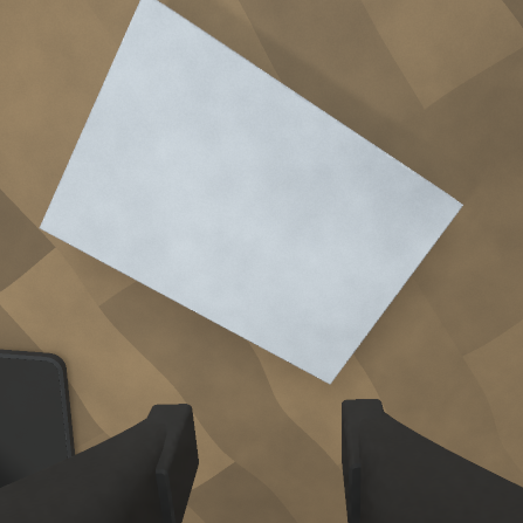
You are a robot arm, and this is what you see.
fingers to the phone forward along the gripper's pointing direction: 185 mm
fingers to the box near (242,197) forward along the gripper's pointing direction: 156 mm
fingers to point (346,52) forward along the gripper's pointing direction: 190 mm
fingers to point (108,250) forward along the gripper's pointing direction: 157 mm
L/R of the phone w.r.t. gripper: left
